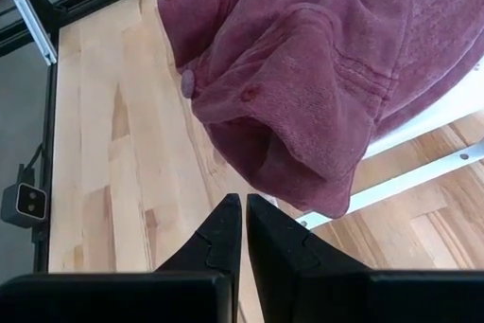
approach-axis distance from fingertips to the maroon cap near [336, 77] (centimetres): 4.5
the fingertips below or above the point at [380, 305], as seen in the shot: above
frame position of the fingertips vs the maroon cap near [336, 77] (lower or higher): lower
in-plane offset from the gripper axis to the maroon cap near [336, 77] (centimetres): right 4.3 / up 3.9
